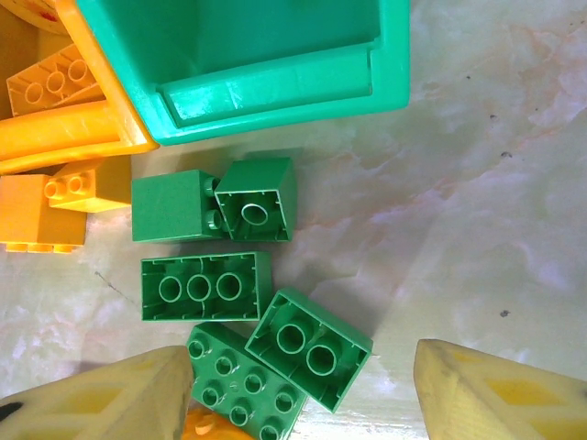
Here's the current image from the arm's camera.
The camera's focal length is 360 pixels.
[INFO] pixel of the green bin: (275, 82)
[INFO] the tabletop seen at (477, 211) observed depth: 6 inches
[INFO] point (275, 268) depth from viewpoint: 7 inches
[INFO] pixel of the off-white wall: No off-white wall visible
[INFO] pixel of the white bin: Not visible
